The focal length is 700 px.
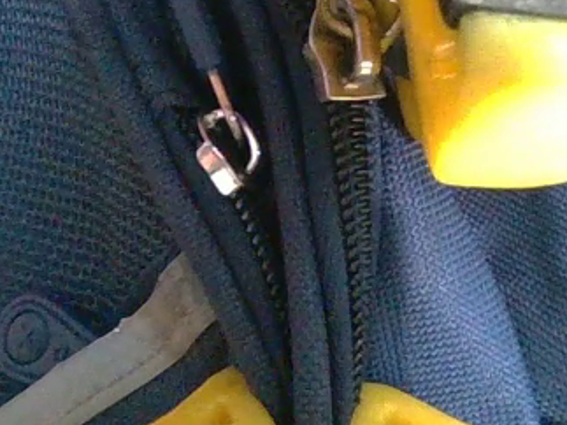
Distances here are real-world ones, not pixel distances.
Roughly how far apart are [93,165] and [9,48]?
2.3 cm

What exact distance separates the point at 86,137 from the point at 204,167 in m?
0.024

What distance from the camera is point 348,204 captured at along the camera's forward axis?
0.088 meters

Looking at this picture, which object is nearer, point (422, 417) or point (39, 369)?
point (422, 417)

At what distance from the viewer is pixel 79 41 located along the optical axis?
0.096 metres

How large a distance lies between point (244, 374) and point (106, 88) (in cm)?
4.2

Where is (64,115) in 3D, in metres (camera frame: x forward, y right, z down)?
(0.104, -0.033, -0.015)

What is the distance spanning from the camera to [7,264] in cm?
11.2

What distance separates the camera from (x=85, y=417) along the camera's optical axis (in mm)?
107

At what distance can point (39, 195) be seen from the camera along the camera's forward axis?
109 mm

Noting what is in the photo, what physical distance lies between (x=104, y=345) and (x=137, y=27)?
1.85 inches

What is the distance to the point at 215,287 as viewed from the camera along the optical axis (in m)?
0.089

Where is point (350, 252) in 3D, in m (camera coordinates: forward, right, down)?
(0.089, 0.008, 0.005)

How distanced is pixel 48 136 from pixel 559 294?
8.1 cm

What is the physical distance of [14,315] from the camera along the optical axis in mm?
112

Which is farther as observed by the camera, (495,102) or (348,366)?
(348,366)

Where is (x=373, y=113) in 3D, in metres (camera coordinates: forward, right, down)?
(0.088, 0.011, -0.013)

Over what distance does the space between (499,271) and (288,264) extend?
3.7 centimetres

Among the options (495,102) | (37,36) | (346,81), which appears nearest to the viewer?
(495,102)

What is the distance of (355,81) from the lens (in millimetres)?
79

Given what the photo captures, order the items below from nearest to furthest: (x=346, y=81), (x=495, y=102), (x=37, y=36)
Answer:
(x=495, y=102), (x=346, y=81), (x=37, y=36)

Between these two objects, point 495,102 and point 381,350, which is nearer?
point 495,102

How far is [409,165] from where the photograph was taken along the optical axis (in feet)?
0.312
